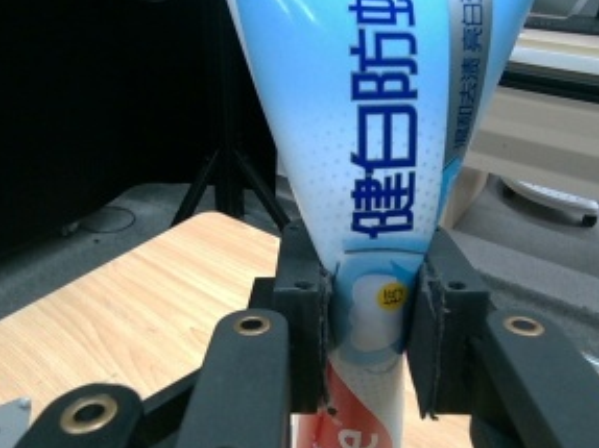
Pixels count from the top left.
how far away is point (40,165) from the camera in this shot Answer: about 1.36 m
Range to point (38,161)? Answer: about 1.35 m
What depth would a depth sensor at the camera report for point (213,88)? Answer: about 1.47 m
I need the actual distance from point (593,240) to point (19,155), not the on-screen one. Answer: about 1.91 m
